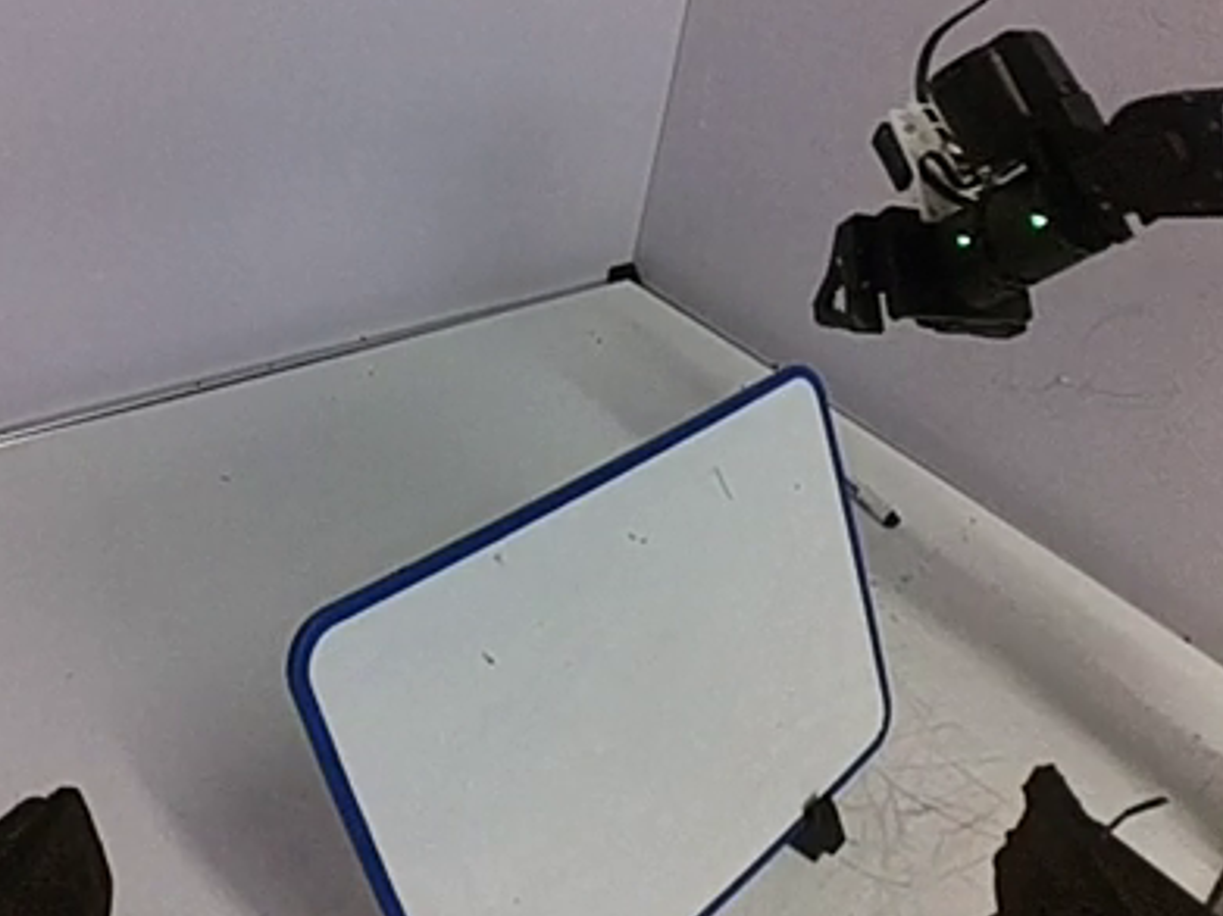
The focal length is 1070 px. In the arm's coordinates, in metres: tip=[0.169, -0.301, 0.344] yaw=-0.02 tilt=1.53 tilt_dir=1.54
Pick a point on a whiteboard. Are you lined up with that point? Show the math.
Whiteboard: at (577, 717)
Spot straight below the gripper: below the picture
Error right in the picture ≈ 0.047 m
Error up in the picture ≈ 0.211 m
Picture right, in the arm's axes = (cos(yaw), sin(yaw)) = (cos(-0.02), sin(-0.02)) = (1.000, -0.020)
Picture up, in the arm's axes = (-sin(yaw), cos(yaw)) = (0.020, 1.000)
Move = error right * picture right + error up * picture up = 0.047 * (1.000, -0.020) + 0.211 * (0.020, 1.000) = (0.051, 0.210) m
Goal = tip + move = (0.169, -0.301) + (0.051, 0.210) = (0.220, -0.091) m
Distance to move = sqrt(0.051^2 + 0.210^2) = 0.216 m
Lined up (within 0.02 m)? 0.216 >= 0.02, so no
